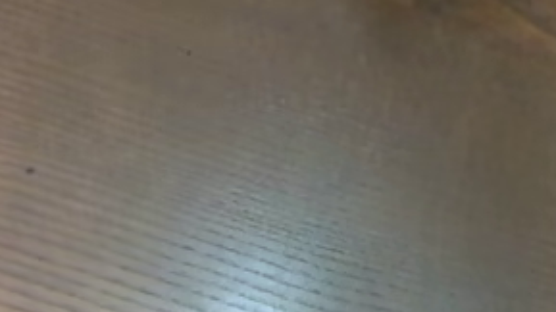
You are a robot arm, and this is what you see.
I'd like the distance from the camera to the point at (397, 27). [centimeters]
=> 26.6
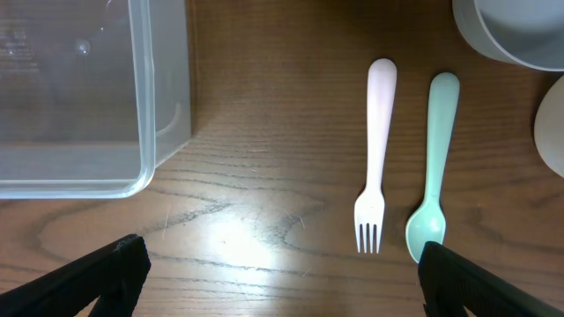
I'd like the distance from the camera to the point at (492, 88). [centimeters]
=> 22.5
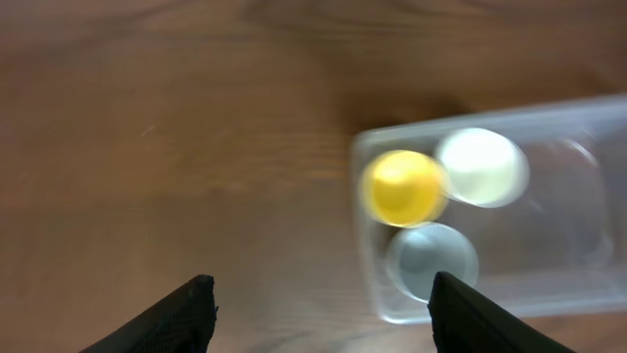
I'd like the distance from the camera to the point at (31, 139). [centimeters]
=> 45.3
